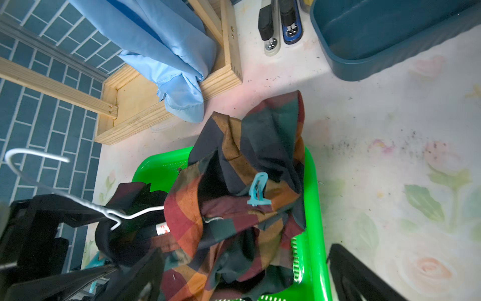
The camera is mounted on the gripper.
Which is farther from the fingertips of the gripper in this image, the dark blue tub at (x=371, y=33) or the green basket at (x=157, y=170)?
The dark blue tub
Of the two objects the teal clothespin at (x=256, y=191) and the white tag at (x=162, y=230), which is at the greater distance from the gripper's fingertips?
The white tag
